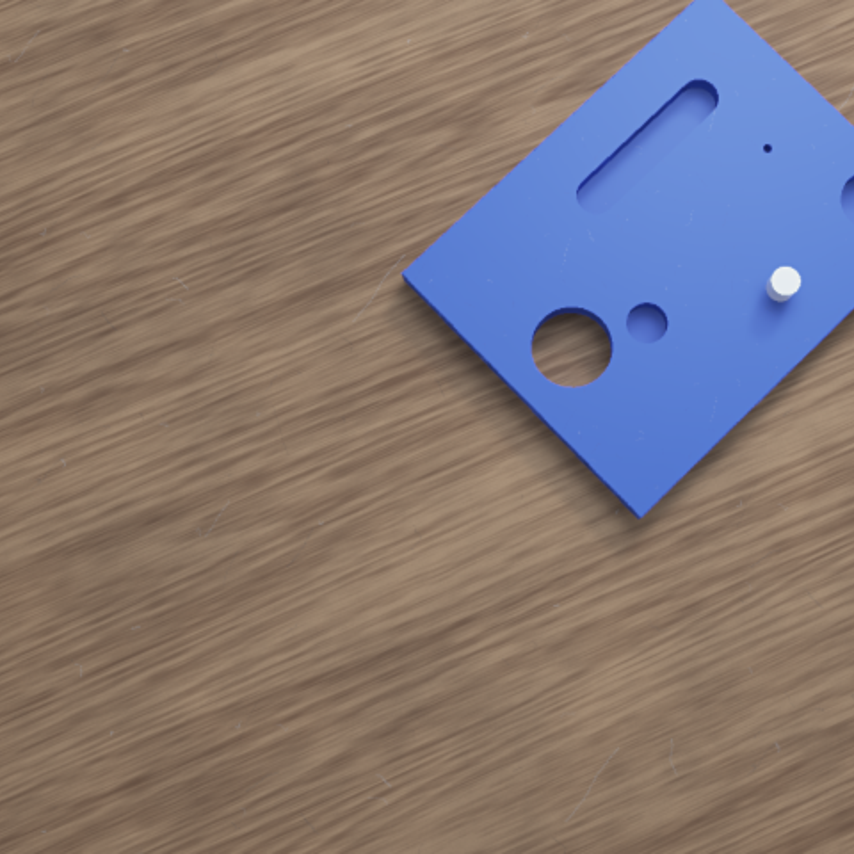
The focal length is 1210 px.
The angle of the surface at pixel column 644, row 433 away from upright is 90 degrees.
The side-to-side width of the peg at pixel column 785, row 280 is 0.013 meters.
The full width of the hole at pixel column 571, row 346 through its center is 0.038 meters.
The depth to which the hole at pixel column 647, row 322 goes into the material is 0.009 meters.
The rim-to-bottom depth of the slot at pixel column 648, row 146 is 0.010 meters.
